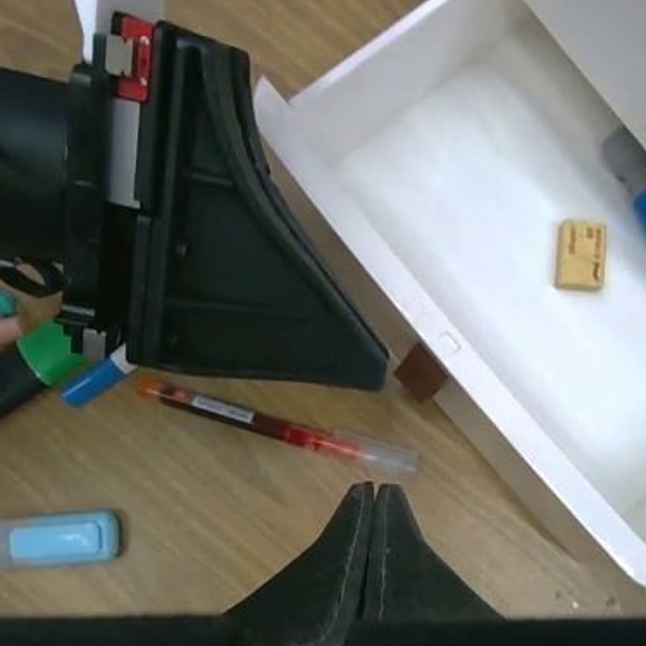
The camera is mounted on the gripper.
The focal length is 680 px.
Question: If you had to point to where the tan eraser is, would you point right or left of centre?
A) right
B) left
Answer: A) right

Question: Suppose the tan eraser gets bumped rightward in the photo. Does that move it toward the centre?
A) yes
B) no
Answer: B) no

